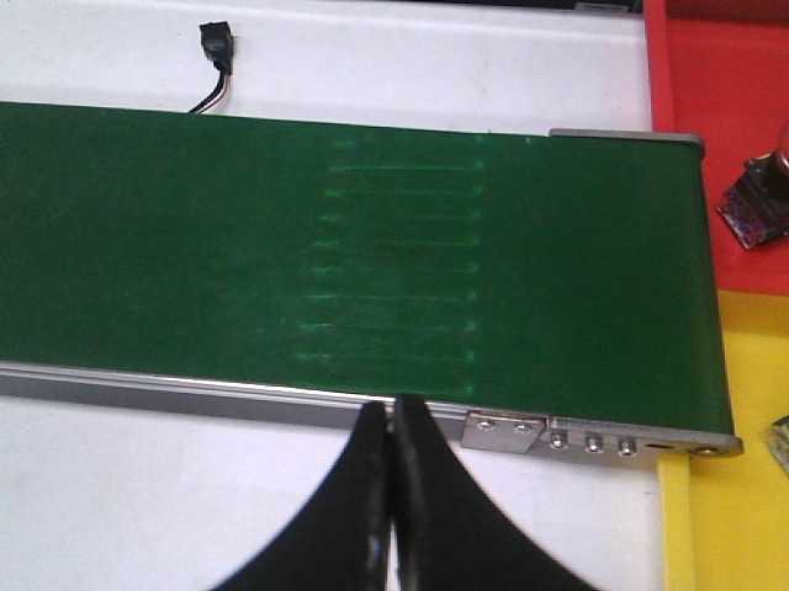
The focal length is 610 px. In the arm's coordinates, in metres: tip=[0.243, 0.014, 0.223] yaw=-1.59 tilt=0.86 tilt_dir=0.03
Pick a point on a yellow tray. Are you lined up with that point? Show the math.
Yellow tray: pixel (724, 505)
Going straight down, the gripper lands at: (427, 533)
Offset right in the image ≈ 0.146 m
Offset up in the image ≈ 0.018 m
Image right, in the arm's axes = (cos(yaw), sin(yaw)) = (cos(-1.59), sin(-1.59)) = (-0.019, -1.000)
Image up, in the arm's axes = (-sin(yaw), cos(yaw)) = (1.000, -0.019)
Move = offset right × image right + offset up × image up = 0.146 × (-0.019, -1.000) + 0.018 × (1.000, -0.019) = (0.015, -0.146) m
Target = tip + move = (0.243, 0.014) + (0.015, -0.146) = (0.258, -0.132) m
Distance to move = √(0.015² + (-0.146)²) = 0.147 m
Lined up (within 0.02 m)? 0.147 ≥ 0.02, so no
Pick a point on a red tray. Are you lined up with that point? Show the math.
Red tray: pixel (719, 52)
Going straight down, the gripper lands at: (427, 533)
Offset right in the image ≈ 0.216 m
Offset up in the image ≈ 0.314 m
Image right, in the arm's axes = (cos(yaw), sin(yaw)) = (cos(-1.59), sin(-1.59)) = (-0.019, -1.000)
Image up, in the arm's axes = (-sin(yaw), cos(yaw)) = (1.000, -0.019)
Move = offset right × image right + offset up × image up = 0.216 × (-0.019, -1.000) + 0.314 × (1.000, -0.019) = (0.310, -0.222) m
Target = tip + move = (0.243, 0.014) + (0.310, -0.222) = (0.553, -0.208) m
Distance to move = √(0.310² + (-0.222)²) = 0.381 m
Lined up (within 0.02 m)? 0.381 ≥ 0.02, so no
